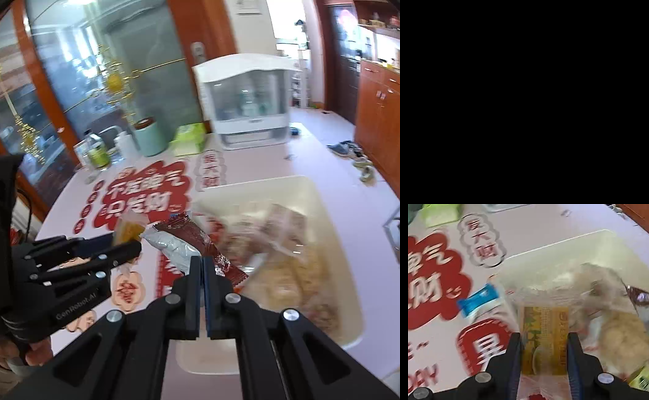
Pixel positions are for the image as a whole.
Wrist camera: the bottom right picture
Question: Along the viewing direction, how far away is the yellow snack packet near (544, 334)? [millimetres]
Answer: Approximately 109 mm

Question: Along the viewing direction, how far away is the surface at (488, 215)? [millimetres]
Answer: Approximately 521 mm

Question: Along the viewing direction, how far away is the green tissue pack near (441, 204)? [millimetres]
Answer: Approximately 454 mm

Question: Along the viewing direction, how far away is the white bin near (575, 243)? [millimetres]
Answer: Approximately 344 mm

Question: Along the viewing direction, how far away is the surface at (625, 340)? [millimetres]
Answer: Approximately 286 mm

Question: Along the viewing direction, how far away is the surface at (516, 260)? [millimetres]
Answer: Approximately 314 mm

